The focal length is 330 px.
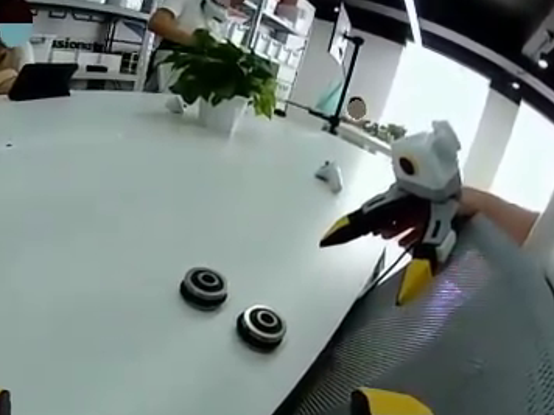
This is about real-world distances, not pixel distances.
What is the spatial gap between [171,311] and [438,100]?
5.982 metres

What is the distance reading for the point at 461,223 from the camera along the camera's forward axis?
0.374m

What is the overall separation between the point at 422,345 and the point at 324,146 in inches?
49.52

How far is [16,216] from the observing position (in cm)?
28.7

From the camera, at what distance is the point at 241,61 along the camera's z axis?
36.36 inches

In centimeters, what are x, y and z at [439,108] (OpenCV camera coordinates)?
(291.9, -174.5, 506.4)

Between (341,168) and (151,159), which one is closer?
(151,159)

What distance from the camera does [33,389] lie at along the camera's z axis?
0.144m

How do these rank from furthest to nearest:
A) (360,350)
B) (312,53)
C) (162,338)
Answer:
(312,53), (360,350), (162,338)

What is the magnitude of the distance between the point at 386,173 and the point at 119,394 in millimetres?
1488

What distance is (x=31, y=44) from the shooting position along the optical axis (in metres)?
1.634

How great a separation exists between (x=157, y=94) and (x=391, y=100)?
5001 mm

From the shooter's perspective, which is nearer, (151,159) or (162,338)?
(162,338)

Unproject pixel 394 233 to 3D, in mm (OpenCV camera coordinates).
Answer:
(154, 30, 406)

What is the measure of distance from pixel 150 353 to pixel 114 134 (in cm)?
58.4

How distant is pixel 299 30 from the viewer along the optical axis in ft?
14.960

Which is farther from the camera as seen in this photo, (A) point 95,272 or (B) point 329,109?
(B) point 329,109

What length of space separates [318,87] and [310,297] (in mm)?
5873

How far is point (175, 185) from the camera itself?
20.08 inches

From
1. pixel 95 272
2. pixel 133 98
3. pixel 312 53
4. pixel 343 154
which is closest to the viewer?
pixel 95 272

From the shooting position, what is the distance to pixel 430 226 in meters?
0.332

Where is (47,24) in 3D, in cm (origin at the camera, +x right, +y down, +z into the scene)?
(-175.0, -163.4, 193.0)

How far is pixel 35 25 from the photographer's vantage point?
6.017ft
